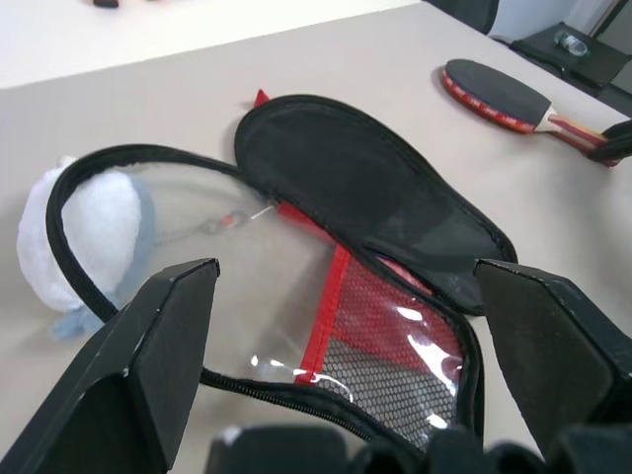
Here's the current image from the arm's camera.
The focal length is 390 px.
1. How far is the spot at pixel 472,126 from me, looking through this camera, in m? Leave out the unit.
0.441
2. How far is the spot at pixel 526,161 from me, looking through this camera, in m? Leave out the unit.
0.423
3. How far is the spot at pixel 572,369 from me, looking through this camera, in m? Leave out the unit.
0.066
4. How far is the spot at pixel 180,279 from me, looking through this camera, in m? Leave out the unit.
0.079
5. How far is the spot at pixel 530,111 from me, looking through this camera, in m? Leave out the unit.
0.473
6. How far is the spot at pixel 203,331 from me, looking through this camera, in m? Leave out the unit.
0.090
